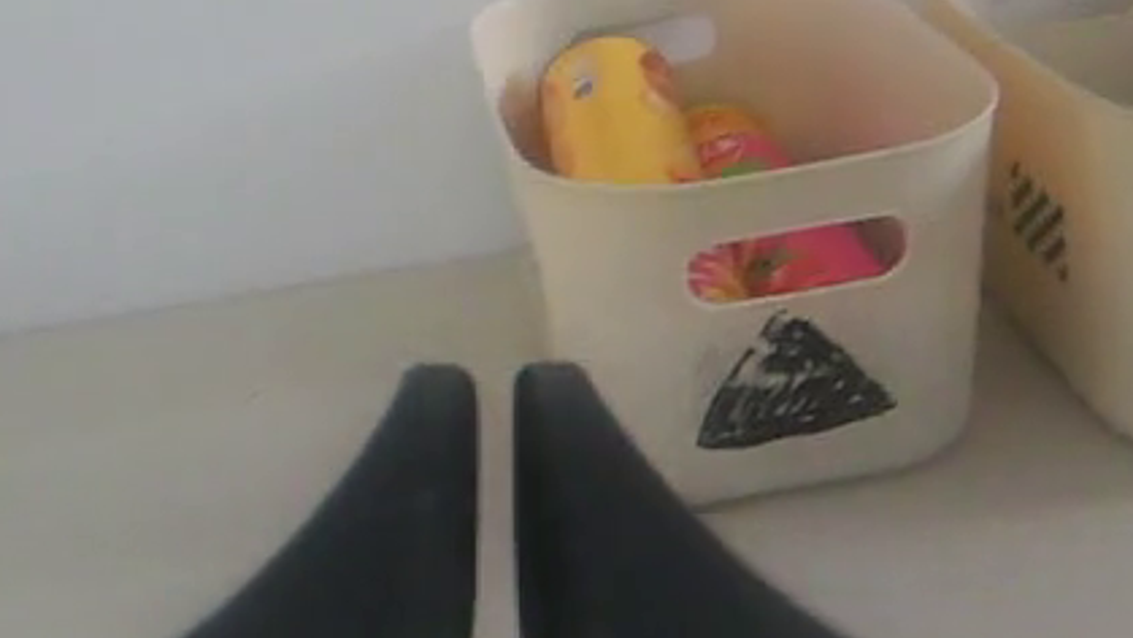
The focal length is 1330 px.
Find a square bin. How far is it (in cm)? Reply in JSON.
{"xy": [796, 387], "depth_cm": 47.7}
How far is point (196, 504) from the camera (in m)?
0.552
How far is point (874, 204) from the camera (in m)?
0.443
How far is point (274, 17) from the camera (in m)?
0.647
